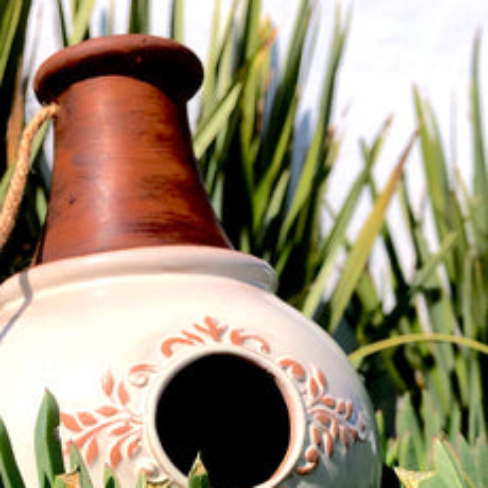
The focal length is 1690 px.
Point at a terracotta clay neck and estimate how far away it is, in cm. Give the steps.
Location: (124, 149)
Endpoints: (117, 37), (128, 247)
Span in pixels = sqrt((128 - 117)^2 + (247 - 37)^2) = 210 px
Actual span: about 9.2 cm
Distance = focal length * actual span / span in pixels = 1690 * 9.2 / 210 = 74.0 cm
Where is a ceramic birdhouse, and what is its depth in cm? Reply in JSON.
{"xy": [164, 325], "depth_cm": 66.8}
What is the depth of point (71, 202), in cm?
73.5
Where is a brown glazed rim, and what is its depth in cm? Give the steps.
Location: (122, 62)
Endpoints: (37, 71), (200, 62)
Span in pixels = sqrt((200 - 37)^2 + (71 - 62)^2) = 163 px
Actual span: about 7.3 cm
Distance = focal length * actual span / span in pixels = 1690 * 7.3 / 163 = 75.7 cm
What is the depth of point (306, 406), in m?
0.673
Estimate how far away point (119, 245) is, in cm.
70.9
